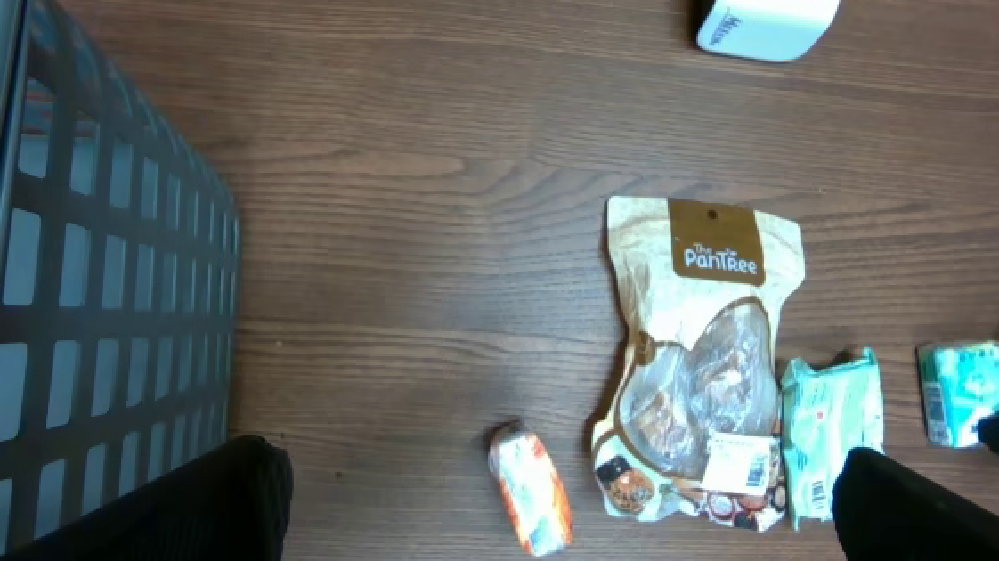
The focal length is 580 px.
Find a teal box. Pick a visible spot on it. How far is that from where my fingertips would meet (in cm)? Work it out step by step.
Where the fingertips would meet: pixel (551, 471), depth ≈ 9.5 cm
Teal box: pixel (960, 365), depth ≈ 42.8 cm
Ahead = object depth - fingertip depth = 42.8 - 9.5 = 33.3 cm
Right of the fingertips ≈ 30.2 cm
Down from the fingertips ≈ 4.0 cm
Total distance = √(ahead² + right² + down²) = √(33.3² + 30.2² + 4.0²) = 45.1 cm
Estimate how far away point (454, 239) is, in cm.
40.9
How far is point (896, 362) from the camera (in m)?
0.451
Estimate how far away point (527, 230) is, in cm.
41.8
